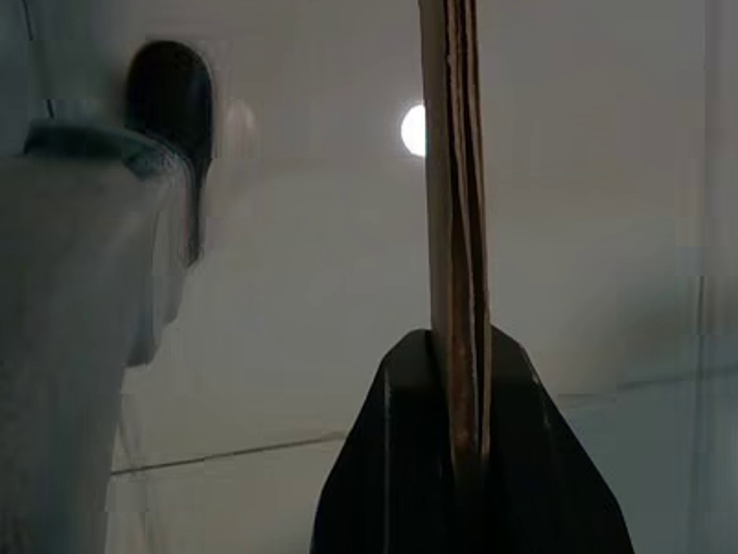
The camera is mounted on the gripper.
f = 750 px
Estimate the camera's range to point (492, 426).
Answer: About 7.6 centimetres
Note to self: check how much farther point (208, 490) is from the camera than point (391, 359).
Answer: About 63.1 centimetres
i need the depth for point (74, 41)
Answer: About 60.1 centimetres
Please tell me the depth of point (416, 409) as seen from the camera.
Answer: About 8.0 centimetres
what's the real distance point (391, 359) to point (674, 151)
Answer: About 68.4 centimetres
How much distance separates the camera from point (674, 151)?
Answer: About 69.5 centimetres
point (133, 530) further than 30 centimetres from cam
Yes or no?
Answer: Yes
